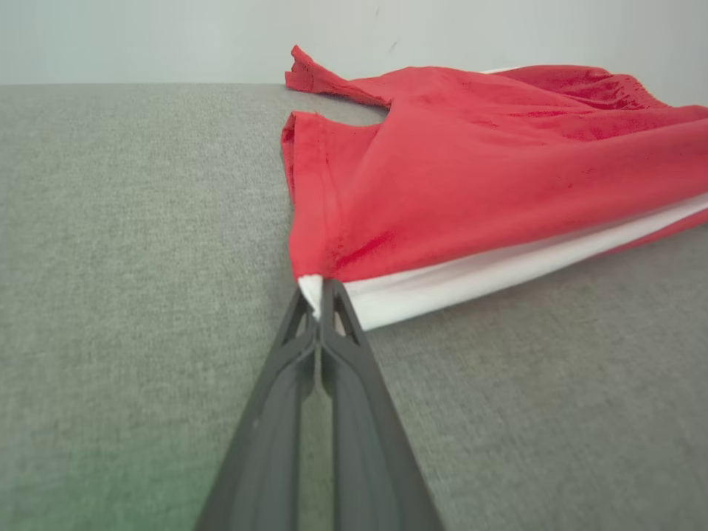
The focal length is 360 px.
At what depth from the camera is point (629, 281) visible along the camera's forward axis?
0.574ft

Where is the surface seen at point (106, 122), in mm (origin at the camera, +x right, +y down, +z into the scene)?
(-140, -82, 188)

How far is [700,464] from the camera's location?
0.12 metres

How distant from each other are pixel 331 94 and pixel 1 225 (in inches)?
8.96

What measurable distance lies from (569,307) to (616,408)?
4.2 centimetres

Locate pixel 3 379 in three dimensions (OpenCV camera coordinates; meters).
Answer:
(-0.097, 0.031, 0.084)

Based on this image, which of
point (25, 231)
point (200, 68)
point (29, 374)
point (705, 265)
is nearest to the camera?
point (29, 374)

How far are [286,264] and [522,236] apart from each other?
0.339 ft

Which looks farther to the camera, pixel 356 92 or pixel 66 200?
pixel 356 92

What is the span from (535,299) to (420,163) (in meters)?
0.08

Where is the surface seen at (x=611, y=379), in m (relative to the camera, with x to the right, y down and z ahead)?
(0.092, 0.041, 0.133)

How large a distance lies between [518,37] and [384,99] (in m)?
0.41

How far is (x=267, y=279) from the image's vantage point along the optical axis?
0.416ft

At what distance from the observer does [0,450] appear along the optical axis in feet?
0.24

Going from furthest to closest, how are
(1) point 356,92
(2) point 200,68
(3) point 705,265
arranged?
(2) point 200,68 > (1) point 356,92 > (3) point 705,265

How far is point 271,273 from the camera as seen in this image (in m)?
0.13

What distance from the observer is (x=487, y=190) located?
0.17 metres

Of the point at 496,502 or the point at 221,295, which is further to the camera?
the point at 221,295

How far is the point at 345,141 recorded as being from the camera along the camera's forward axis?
0.653ft

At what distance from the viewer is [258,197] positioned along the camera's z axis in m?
0.16

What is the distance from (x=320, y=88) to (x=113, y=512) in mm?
280

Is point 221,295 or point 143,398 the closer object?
point 143,398

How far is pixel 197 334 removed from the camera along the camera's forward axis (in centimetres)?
10.6
